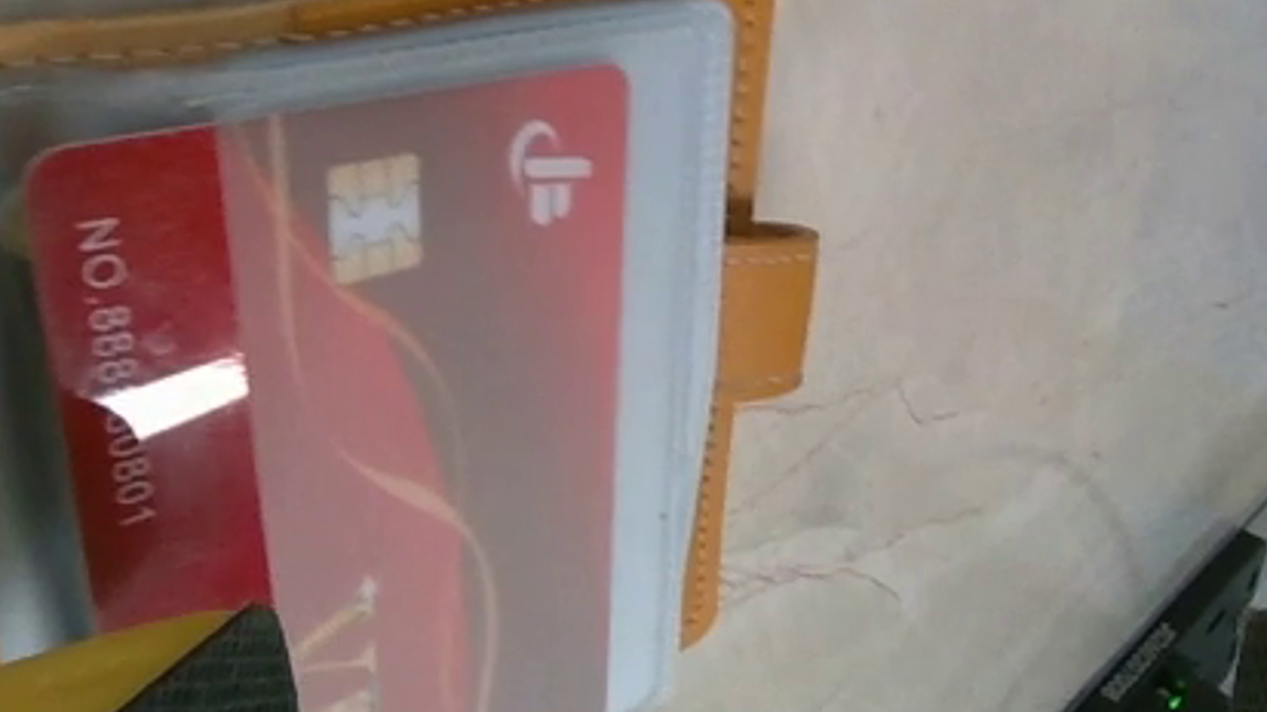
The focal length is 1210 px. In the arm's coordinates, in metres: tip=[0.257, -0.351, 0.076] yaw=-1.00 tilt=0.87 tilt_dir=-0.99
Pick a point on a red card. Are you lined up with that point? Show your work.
Red card: at (372, 403)
Where the gripper would land if lowered vertically: (424, 460)
Gap right in the image ≈ -0.005 m
Gap up in the image ≈ 0.009 m
Image right, in the arm's axes = (cos(yaw), sin(yaw)) = (cos(-1.00), sin(-1.00)) = (0.540, -0.841)
Image up, in the arm's axes = (-sin(yaw), cos(yaw)) = (0.841, 0.540)
Move = gap right × image right + gap up × image up = -0.005 × (0.540, -0.841) + 0.009 × (0.841, 0.540) = (0.005, 0.009) m
Goal = tip + move = (0.257, -0.351) + (0.005, 0.009) = (0.262, -0.342) m
Distance to move = √(0.005² + 0.009²) = 0.010 m
Lined up (within 0.02 m)? 0.010 < 0.02, so yes
